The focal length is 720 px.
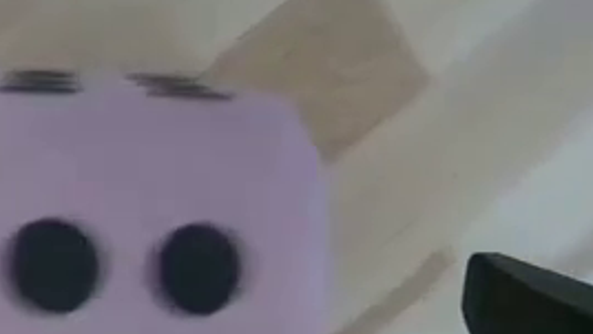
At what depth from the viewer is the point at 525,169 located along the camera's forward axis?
0.782 feet

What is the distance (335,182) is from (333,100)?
0.024 meters

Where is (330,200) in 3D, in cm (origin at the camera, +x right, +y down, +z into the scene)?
(0.9, 1.0, 21.9)

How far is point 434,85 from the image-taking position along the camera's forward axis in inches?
8.72

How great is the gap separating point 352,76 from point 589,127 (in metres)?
0.080

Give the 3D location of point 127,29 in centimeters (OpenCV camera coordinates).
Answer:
(-4.5, -3.7, 18.7)

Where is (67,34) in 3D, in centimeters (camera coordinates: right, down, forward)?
(-6.0, -3.5, 18.2)

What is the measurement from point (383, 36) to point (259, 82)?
38 millimetres

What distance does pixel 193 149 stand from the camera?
122 millimetres

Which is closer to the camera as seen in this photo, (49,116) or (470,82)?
(49,116)

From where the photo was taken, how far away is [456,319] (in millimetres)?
243

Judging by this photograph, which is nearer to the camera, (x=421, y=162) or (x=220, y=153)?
(x=220, y=153)

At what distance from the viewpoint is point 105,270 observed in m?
0.118

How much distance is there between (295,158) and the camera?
0.437ft

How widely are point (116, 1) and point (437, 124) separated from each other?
0.332ft

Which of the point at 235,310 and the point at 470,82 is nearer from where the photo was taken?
the point at 235,310

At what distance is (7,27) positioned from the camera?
17.6 cm

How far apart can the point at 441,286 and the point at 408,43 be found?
7.7 centimetres

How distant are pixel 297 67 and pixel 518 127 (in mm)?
73

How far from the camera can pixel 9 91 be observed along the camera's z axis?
4.63 inches

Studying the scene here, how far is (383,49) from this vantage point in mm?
213
